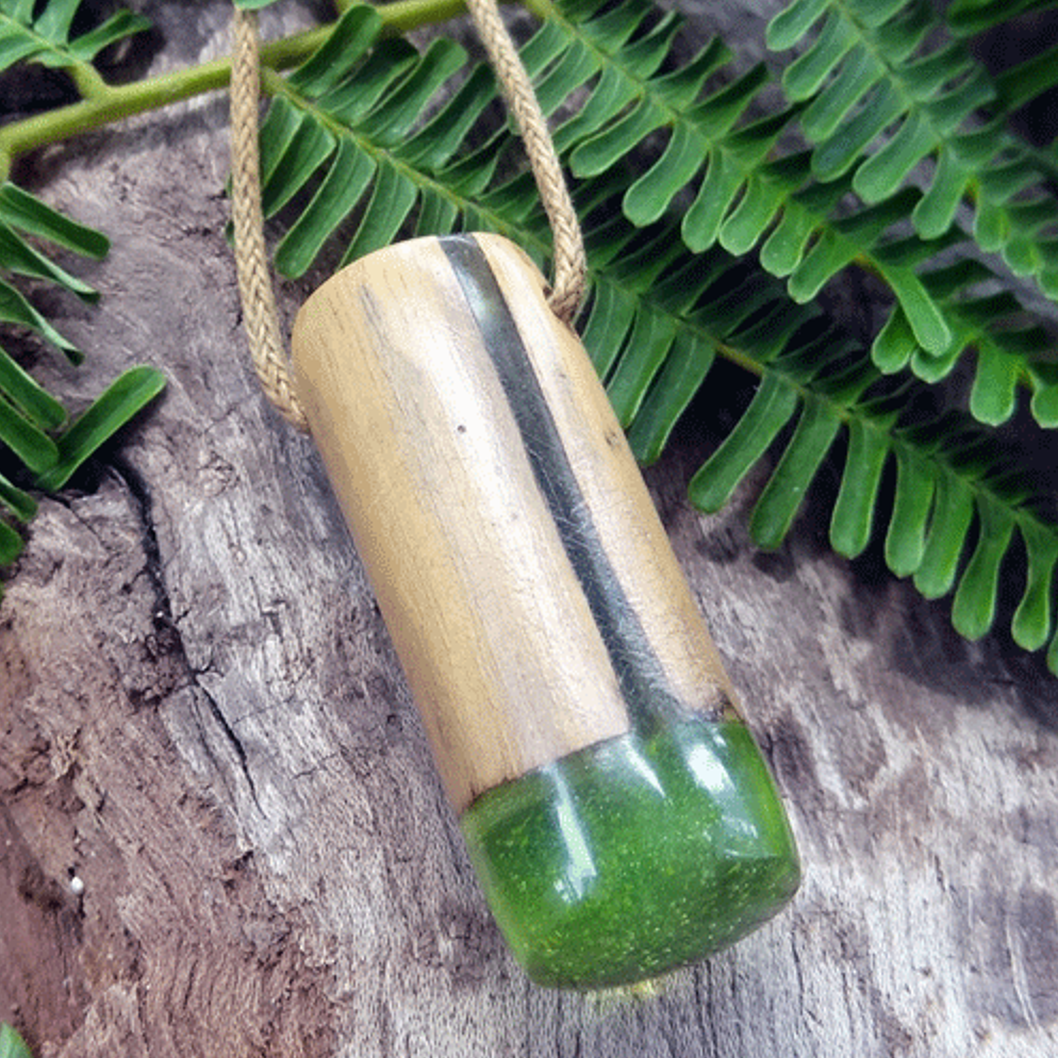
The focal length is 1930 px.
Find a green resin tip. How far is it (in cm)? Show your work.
Location: (633, 852)
Endpoints: (488, 899), (786, 814)
Size in pixels = sqrt((786 - 488)**2 + (899 - 814)**2) = 310 px
Actual size ~ 1.6 cm
Depth = focal length * actual size / size in pixels = 1930 * 1.6 / 310 = 10.0 cm
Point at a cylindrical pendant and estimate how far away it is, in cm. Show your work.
Location: (537, 618)
Endpoints: (390, 248), (684, 963)
Size in pixels = sqrt((684 - 390)**2 + (963 - 248)**2) = 773 px
Actual size ~ 4.3 cm
Depth = focal length * actual size / size in pixels = 1930 * 4.3 / 773 = 10.7 cm
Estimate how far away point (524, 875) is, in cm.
10.2
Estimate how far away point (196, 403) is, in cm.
12.4
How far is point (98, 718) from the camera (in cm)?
11.8
